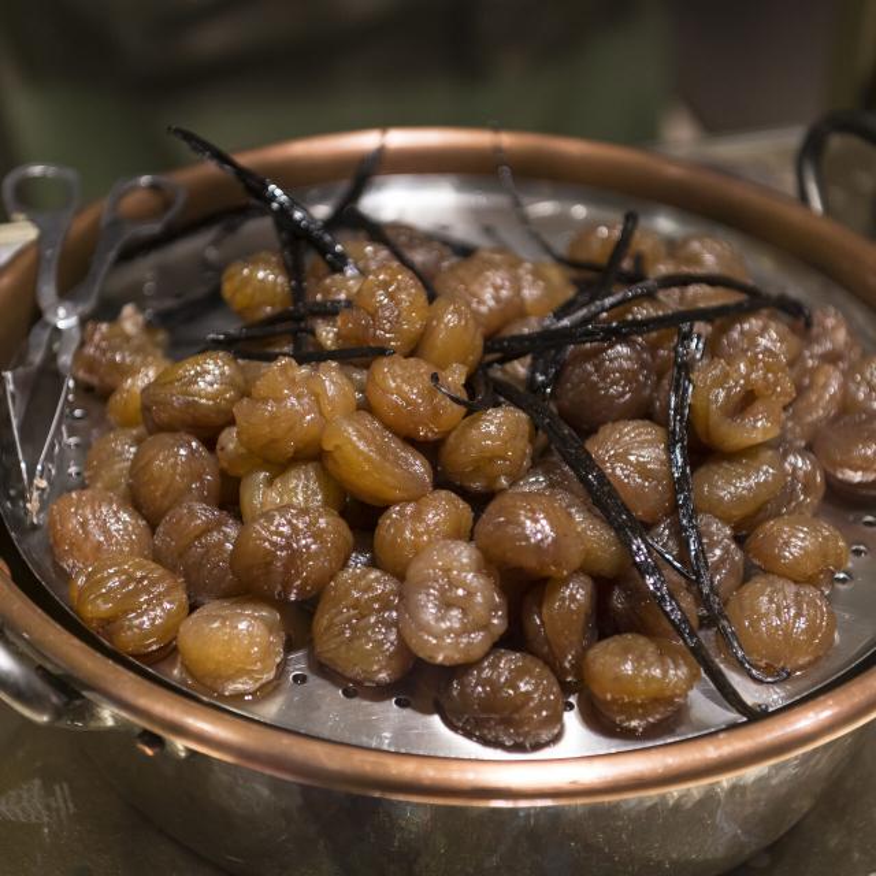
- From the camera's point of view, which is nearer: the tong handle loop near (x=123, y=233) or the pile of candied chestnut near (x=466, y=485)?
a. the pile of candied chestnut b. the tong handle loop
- a
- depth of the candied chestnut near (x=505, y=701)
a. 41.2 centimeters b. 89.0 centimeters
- a
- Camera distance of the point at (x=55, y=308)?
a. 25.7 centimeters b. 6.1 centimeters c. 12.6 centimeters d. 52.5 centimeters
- d
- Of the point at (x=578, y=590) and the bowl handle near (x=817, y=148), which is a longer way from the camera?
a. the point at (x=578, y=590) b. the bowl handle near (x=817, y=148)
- b
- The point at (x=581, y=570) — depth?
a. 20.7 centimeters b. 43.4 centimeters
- b
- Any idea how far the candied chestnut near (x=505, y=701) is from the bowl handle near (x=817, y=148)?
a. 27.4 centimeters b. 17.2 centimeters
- a
